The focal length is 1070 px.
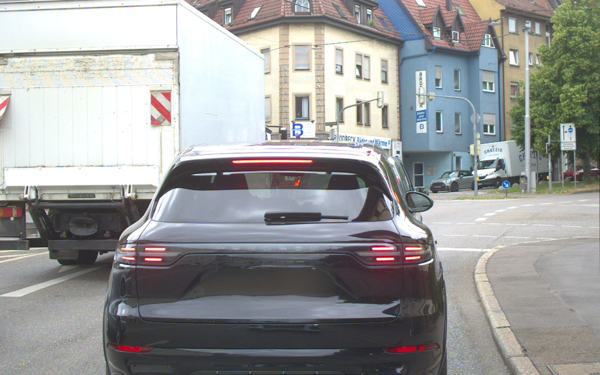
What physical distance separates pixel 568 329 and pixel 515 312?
3.96 ft

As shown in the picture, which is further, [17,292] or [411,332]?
[17,292]

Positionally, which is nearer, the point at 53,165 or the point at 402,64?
the point at 53,165

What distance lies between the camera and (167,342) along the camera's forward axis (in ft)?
18.3

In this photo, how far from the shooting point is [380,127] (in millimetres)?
74987

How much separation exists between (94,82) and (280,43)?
188 feet

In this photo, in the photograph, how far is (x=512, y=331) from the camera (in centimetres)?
899

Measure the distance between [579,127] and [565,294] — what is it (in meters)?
54.1

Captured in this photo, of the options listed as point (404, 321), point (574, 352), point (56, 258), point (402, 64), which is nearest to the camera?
point (404, 321)

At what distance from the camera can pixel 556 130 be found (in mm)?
64001

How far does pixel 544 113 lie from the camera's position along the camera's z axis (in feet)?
211

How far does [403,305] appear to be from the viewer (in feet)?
18.2

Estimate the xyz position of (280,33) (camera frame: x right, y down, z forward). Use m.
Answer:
(-1.12, -9.74, 69.91)

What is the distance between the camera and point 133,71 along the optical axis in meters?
13.2

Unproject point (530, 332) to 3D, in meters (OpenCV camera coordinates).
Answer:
(1.95, 1.24, 8.97)

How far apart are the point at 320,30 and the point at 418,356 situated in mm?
64427

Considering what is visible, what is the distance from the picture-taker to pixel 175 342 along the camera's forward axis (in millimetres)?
5565

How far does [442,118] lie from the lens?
3072 inches

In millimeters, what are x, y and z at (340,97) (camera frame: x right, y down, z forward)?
(2761, -5614, 70082)

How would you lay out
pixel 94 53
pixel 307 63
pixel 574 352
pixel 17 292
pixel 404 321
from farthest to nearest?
pixel 307 63 → pixel 94 53 → pixel 17 292 → pixel 574 352 → pixel 404 321

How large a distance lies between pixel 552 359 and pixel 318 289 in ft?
10.0

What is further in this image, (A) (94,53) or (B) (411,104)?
(B) (411,104)

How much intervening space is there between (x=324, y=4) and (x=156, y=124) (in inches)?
2266
